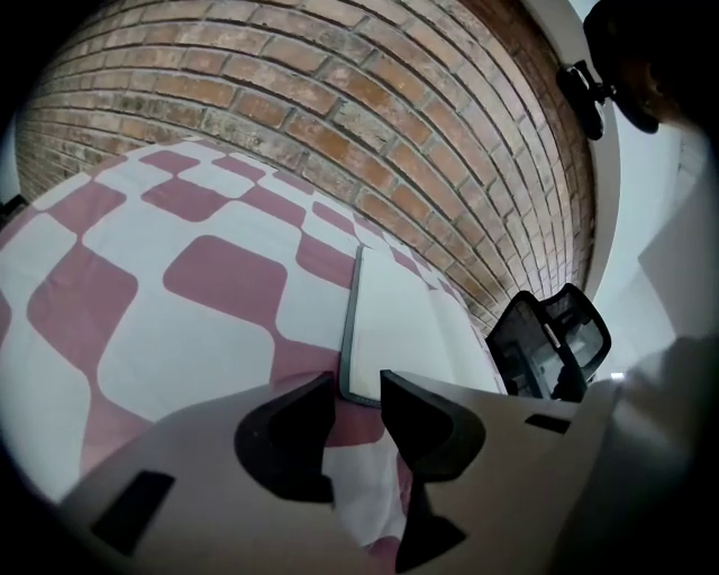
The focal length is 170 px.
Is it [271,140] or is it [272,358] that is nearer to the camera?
[272,358]

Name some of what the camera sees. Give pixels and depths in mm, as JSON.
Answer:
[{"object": "thin grey cover", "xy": [351, 326], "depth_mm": 144}]

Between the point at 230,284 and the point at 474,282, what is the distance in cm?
68.0

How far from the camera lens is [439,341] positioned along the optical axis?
0.704 feet

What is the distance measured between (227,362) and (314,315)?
0.070m

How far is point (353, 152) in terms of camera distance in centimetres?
27.1

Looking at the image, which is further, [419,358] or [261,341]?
[419,358]

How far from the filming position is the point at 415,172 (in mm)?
302

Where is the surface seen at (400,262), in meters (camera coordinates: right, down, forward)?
(0.083, -0.053, 0.330)

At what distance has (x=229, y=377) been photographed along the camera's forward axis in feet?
0.234

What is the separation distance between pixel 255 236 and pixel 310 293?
0.078 metres

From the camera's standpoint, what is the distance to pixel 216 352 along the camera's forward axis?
7.4cm

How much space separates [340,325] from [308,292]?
4.0 centimetres

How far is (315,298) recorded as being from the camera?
0.471 ft

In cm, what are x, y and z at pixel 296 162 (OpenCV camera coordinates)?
(-12.1, -24.4, 27.3)

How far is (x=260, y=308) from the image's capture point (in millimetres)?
108

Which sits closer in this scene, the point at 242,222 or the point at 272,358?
the point at 272,358

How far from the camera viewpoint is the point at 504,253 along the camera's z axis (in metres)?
0.462
